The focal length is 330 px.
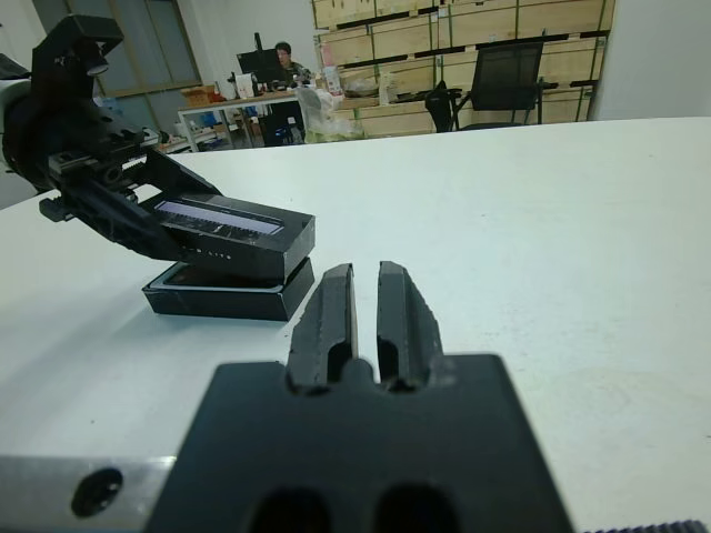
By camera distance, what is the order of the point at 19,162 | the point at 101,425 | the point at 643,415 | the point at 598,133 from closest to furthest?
the point at 643,415 → the point at 101,425 → the point at 19,162 → the point at 598,133

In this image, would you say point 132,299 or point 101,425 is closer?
point 101,425

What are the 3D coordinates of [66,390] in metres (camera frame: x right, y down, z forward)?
(-0.172, 0.060, 0.185)

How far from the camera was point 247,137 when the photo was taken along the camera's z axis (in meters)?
3.892

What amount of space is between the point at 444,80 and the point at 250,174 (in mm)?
2574

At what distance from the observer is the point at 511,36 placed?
7.547ft

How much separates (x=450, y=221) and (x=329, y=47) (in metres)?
3.150

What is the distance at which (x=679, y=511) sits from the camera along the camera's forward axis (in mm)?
103

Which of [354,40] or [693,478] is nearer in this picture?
[693,478]

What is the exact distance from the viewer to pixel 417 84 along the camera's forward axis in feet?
8.693

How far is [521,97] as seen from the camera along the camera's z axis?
82.60 inches

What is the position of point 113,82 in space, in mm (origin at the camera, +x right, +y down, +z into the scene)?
(-2994, -2396, 3822)

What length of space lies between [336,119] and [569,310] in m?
2.856

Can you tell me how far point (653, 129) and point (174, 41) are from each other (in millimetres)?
5702

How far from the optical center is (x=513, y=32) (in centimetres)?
228.9

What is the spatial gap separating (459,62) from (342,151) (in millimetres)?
2433

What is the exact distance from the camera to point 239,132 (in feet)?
13.121

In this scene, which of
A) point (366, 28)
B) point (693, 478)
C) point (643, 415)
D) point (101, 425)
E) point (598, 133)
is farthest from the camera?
point (366, 28)

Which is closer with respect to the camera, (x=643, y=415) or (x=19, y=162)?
(x=643, y=415)

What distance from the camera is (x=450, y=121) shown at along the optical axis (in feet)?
7.306

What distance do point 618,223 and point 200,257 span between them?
321 millimetres

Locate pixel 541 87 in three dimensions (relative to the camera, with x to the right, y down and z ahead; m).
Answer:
(1.100, -1.246, 2.062)

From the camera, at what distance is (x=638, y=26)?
1.886m
